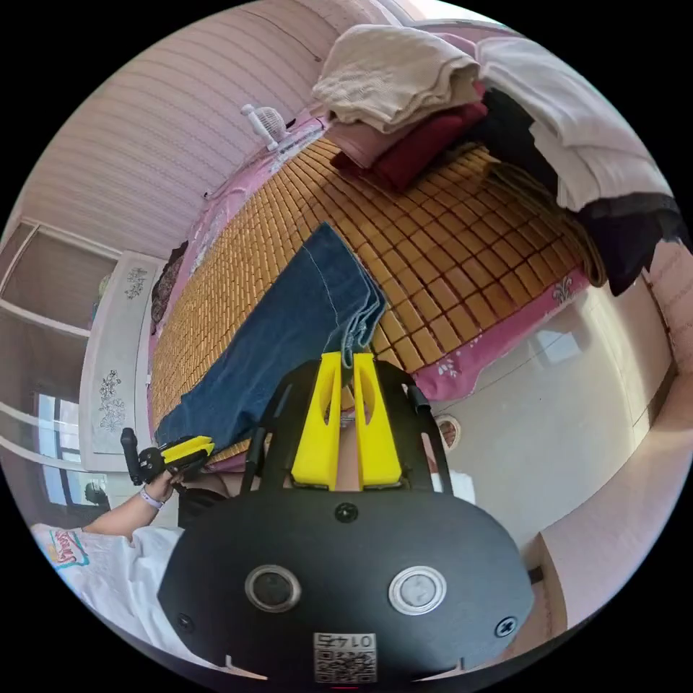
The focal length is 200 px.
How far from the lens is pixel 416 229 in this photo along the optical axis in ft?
0.71

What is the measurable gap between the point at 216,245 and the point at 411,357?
79.6cm

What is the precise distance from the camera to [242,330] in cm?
34.2

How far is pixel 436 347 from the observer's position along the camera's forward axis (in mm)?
191

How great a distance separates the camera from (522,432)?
44.8 cm

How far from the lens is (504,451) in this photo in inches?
18.30

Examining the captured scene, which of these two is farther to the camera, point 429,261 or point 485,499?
point 485,499

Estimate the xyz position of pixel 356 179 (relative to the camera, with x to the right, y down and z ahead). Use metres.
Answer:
(0.014, -0.315, 0.286)

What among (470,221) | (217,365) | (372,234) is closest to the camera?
(470,221)

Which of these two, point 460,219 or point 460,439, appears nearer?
point 460,219

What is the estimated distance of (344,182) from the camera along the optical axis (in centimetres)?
30.1

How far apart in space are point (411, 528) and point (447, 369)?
191 millimetres

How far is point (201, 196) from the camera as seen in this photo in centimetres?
104.8

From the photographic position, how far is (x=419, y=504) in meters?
0.04

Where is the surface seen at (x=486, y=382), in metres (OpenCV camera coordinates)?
(0.424, 0.090, 0.536)

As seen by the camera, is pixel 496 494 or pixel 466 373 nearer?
pixel 466 373

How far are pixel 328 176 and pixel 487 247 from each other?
364 mm

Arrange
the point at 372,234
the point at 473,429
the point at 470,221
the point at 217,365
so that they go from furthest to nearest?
the point at 473,429, the point at 217,365, the point at 372,234, the point at 470,221

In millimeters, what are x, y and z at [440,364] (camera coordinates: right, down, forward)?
(94, 11, 197)

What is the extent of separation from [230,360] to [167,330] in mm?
802

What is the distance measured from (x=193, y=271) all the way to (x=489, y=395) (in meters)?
1.24

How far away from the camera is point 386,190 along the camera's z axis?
24.9 centimetres

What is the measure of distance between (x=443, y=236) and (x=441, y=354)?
139 mm
